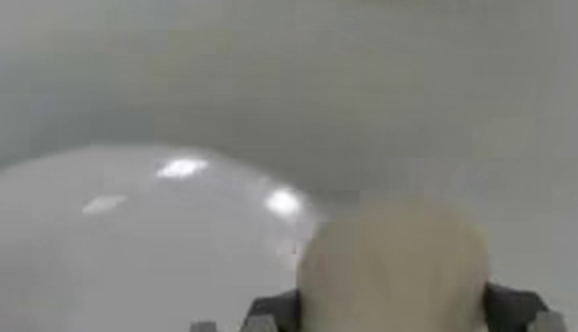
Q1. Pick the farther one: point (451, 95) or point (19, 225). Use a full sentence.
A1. Comparing point (19, 225) and point (451, 95), the more distant object is point (451, 95).

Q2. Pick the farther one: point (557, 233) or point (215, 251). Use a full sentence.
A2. Comparing point (215, 251) and point (557, 233), the more distant object is point (557, 233).

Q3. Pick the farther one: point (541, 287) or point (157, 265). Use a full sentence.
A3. Comparing point (157, 265) and point (541, 287), the more distant object is point (541, 287).

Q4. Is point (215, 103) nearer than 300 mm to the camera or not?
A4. no

